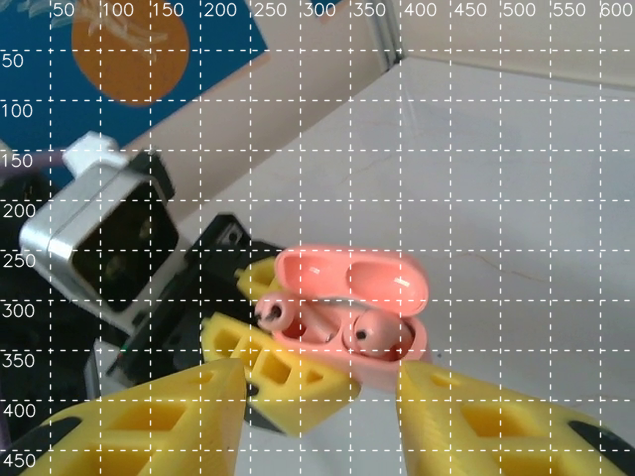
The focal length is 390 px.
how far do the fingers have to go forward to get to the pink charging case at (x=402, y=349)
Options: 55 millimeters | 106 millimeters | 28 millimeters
28 millimeters
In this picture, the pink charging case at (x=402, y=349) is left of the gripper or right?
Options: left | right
right
